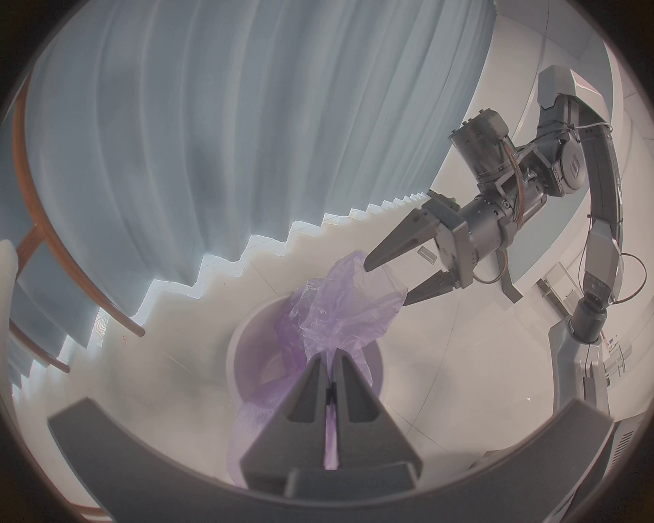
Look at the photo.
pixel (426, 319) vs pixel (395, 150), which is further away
pixel (395, 150)

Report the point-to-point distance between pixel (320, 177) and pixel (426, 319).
roughly 680 millimetres

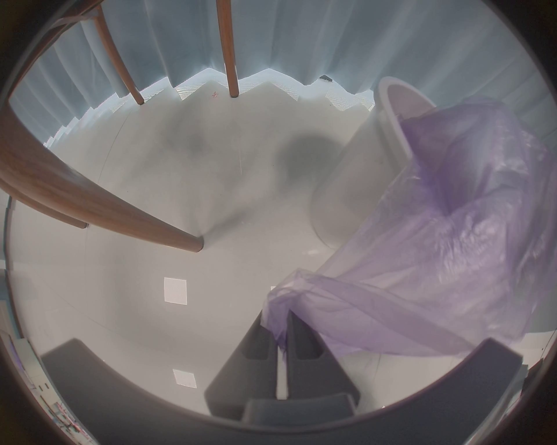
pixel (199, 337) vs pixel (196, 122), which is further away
pixel (196, 122)

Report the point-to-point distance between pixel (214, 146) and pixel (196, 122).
roughly 110 millimetres

